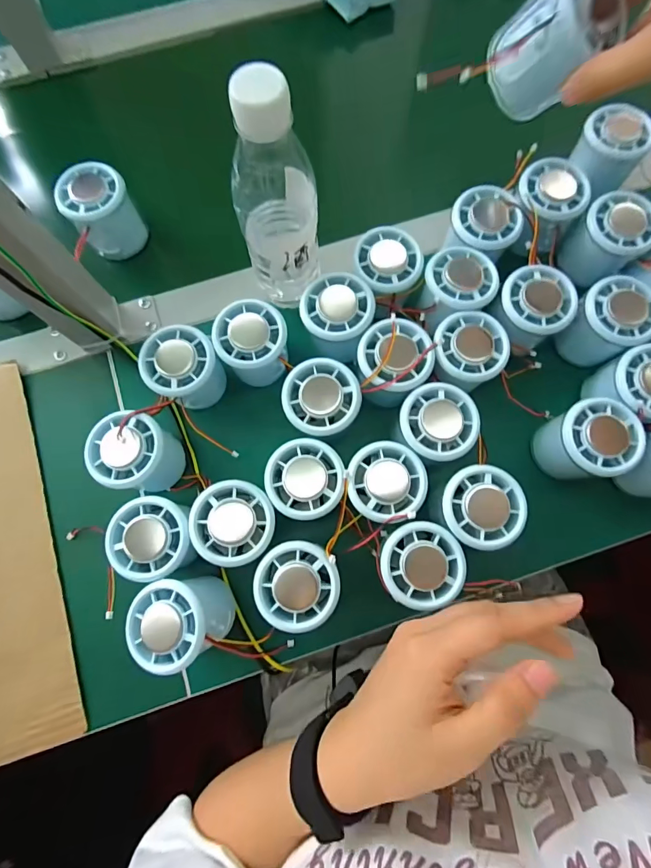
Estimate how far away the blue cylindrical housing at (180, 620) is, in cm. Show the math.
Endpoints: (125, 626), (232, 626)
Actual size ≈ 7.6 cm
Size in the image = 232 - 125 = 107 px
Focal length ≈ 410 px
Depth = focal length × actual size / size in the image = 410 × 7.6 / 107 = 29.1 cm
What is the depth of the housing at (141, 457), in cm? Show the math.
Endpoints: (84, 455), (185, 455)
Actual size ≈ 8.0 cm
Size in the image = 185 - 84 = 101 px
Depth = focal length × actual size / size in the image = 410 × 8.0 / 101 = 32.5 cm
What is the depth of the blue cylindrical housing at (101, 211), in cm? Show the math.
Endpoints: (65, 170), (141, 251)
Actual size ≈ 10.0 cm
Size in the image = √((141 - 65)² + (251 - 170)²) = 111 px
Depth = focal length × actual size / size in the image = 410 × 10.0 / 111 = 36.9 cm
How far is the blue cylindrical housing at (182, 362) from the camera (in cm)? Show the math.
Endpoints: (137, 367), (223, 367)
Actual size ≈ 7.0 cm
Size in the image = 223 - 137 = 86 px
Depth = focal length × actual size / size in the image = 410 × 7.0 / 86 = 33.4 cm
